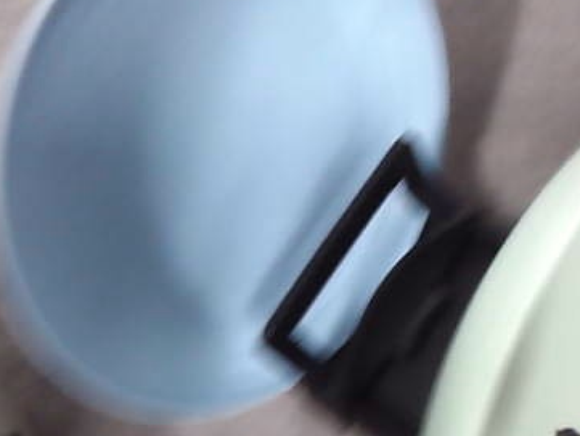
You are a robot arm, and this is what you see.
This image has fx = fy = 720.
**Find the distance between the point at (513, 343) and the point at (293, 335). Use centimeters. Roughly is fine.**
The straight-line distance between the point at (513, 343) and the point at (293, 335) is 14 centimeters.

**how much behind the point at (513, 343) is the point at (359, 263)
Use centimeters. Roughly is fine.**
Measured from the camera, the point at (359, 263) sits behind the point at (513, 343) by 17 centimeters.

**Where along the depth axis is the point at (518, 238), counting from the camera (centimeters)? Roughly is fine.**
The point at (518, 238) appears at a camera distance of 17 centimeters.

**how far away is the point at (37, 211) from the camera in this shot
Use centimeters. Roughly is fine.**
Along the camera's viewing axis, the point at (37, 211) is 24 centimeters out.

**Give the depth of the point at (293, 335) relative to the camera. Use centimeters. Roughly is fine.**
The point at (293, 335) appears at a camera distance of 29 centimeters.

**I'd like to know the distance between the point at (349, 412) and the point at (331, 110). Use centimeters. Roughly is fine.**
The point at (349, 412) and the point at (331, 110) sit about 13 centimeters from each other.

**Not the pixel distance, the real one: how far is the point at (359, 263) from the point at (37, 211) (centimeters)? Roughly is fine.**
The distance of the point at (359, 263) from the point at (37, 211) is about 15 centimeters.

